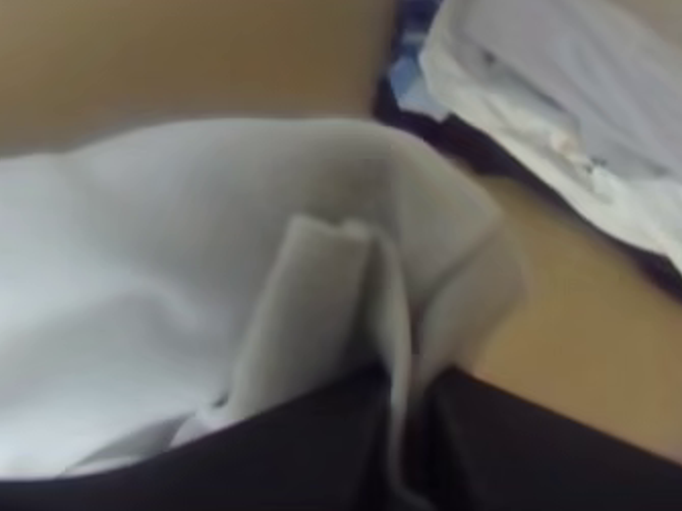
Q1. Which of these two is further from the camera: pixel <542, 169>, pixel <279, 363>?
Options: pixel <542, 169> | pixel <279, 363>
A1. pixel <542, 169>

Q2. Could you check which is nearer to the camera, pixel <617, 251> or pixel <520, 68>?
Options: pixel <520, 68> | pixel <617, 251>
A2. pixel <520, 68>

Q3. If I'm looking through this camera, how far away is pixel <569, 143>?
Options: 31 centimetres | 49 centimetres
A3. 49 centimetres

